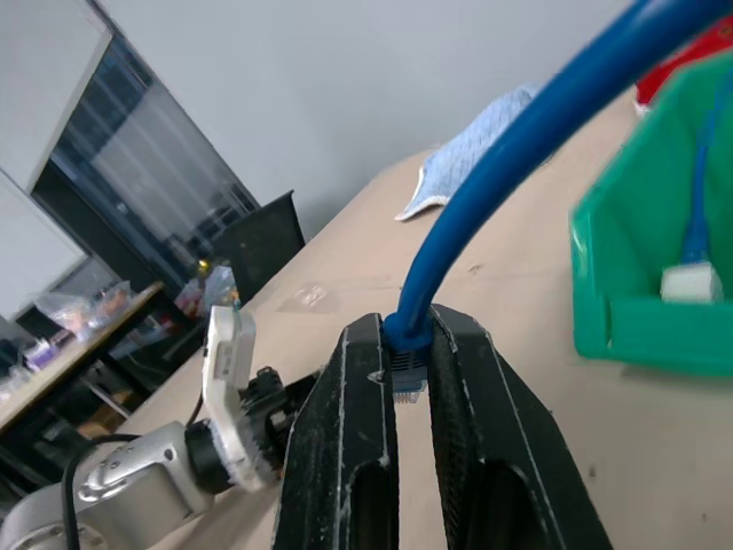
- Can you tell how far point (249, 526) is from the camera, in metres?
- about 0.281 m
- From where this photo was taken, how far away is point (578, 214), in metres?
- about 0.193 m
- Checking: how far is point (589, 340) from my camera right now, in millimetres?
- about 189 mm
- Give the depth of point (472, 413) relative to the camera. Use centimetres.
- about 6.3 cm
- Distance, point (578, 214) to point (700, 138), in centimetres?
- about 11.0 cm
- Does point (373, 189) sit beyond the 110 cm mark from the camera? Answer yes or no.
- no
